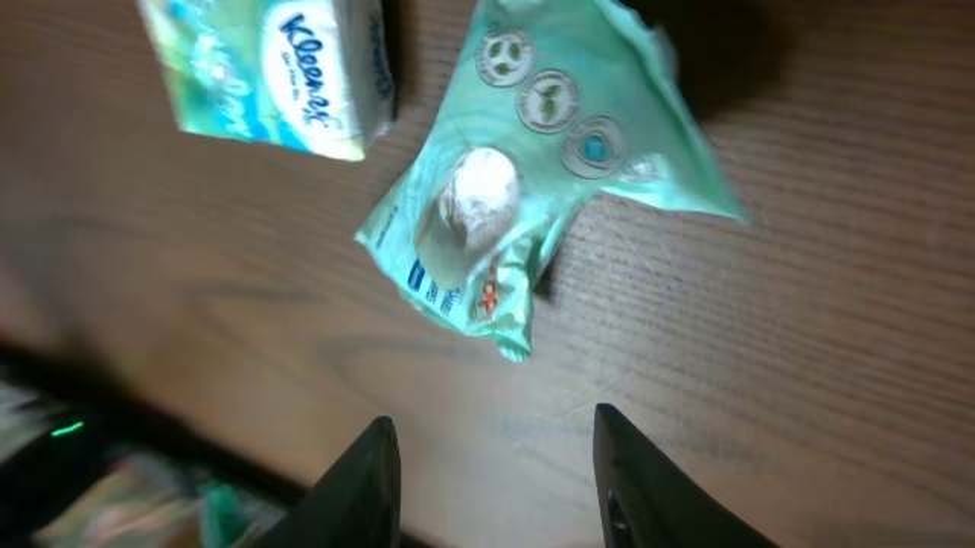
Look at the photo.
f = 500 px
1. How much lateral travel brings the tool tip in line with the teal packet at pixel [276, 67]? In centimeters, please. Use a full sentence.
Centering the tool tip on the teal packet at pixel [276, 67] calls for a sideways translation of 5.7 centimetres left.
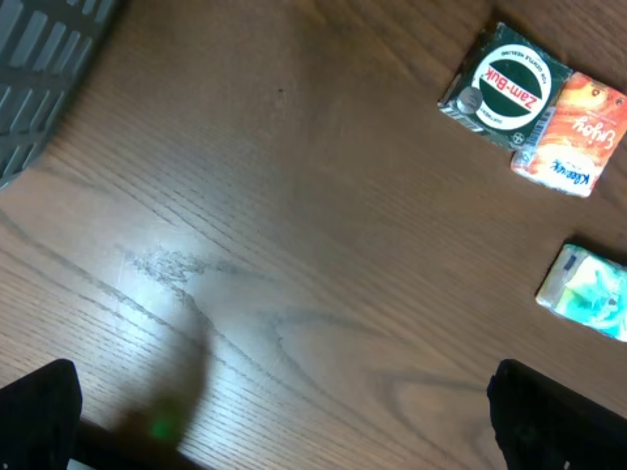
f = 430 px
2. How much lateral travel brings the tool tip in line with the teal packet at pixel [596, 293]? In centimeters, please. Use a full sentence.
Centering the tool tip on the teal packet at pixel [596, 293] calls for a sideways translation of 23.8 centimetres right.
